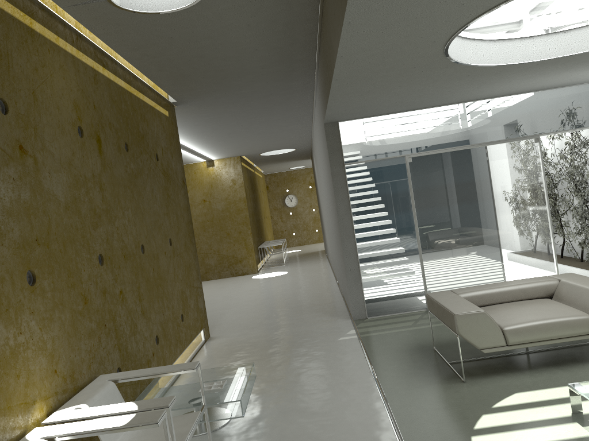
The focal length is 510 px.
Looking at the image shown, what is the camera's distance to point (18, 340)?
2736mm

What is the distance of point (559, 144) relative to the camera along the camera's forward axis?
8461mm

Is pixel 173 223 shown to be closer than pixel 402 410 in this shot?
No

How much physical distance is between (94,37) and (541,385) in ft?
15.4

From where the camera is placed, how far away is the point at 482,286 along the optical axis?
5.05 meters

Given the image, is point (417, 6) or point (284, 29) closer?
point (417, 6)

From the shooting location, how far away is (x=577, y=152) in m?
7.55

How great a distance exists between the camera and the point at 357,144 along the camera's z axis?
271 inches

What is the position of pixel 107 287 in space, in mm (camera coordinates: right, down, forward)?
(-1462, 528, 3984)

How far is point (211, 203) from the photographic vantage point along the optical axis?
46.4ft

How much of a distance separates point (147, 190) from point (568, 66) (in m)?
4.71

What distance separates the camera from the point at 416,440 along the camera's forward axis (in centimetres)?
333

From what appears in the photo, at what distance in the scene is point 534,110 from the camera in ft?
22.3

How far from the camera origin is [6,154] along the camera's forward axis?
114 inches

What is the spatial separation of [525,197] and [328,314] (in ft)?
10.4

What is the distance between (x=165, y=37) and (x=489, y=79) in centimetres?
344

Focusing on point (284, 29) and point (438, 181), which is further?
point (438, 181)

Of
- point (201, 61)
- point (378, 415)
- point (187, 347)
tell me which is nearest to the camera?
point (378, 415)

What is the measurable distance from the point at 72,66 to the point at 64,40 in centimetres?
20

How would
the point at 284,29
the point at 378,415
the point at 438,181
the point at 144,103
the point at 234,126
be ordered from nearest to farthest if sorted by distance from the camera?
1. the point at 378,415
2. the point at 284,29
3. the point at 144,103
4. the point at 438,181
5. the point at 234,126

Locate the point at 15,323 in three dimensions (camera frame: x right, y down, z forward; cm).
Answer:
(-150, 55, 274)

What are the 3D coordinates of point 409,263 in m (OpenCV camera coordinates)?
(1.55, 0.58, 6.91)

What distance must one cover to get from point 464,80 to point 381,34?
231 centimetres
